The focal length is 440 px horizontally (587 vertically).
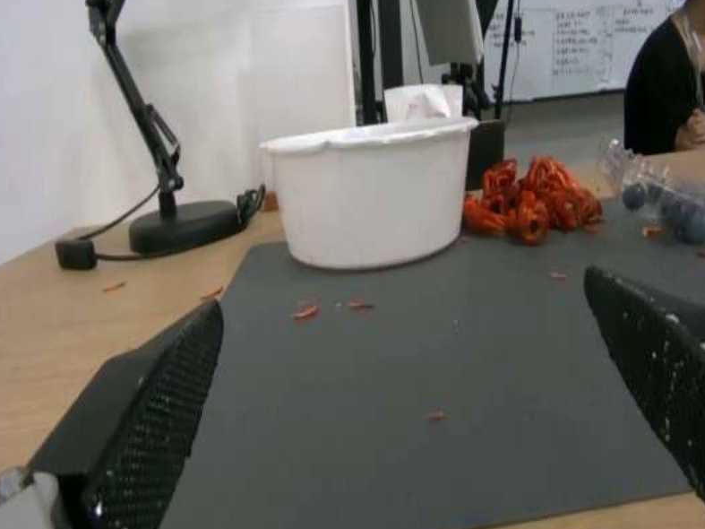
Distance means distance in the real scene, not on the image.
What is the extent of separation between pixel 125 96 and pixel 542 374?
0.60 meters

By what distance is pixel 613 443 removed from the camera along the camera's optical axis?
185mm

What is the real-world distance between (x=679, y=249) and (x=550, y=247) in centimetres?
10.3

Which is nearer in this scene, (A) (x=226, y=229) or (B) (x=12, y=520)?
(B) (x=12, y=520)

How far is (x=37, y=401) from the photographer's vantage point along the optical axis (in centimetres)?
28.0

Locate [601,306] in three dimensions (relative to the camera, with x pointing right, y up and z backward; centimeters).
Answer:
(6.3, -0.8, -10.9)

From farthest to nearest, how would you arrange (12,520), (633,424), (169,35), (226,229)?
(169,35), (226,229), (633,424), (12,520)

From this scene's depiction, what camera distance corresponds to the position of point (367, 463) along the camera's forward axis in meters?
0.19

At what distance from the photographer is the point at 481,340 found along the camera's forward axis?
0.905ft

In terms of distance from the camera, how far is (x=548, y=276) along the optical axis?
350 mm

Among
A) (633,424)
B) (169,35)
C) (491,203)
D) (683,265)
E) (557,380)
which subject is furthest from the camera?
(169,35)

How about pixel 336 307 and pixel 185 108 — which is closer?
pixel 336 307

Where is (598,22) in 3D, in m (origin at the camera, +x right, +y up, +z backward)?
(1.410, 1.037, -2.447)

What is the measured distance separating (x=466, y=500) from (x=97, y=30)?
2.252 ft

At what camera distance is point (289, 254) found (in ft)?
1.61

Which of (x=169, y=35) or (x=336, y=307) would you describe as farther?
(x=169, y=35)

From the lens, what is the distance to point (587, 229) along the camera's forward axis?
0.44 metres

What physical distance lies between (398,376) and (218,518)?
113 millimetres

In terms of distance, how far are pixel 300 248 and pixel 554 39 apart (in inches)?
99.72

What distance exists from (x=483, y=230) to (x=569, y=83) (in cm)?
247.6

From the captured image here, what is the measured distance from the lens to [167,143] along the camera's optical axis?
612mm

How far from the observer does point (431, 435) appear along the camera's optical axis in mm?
205

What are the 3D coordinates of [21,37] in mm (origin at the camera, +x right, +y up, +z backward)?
(-510, 263, -679)
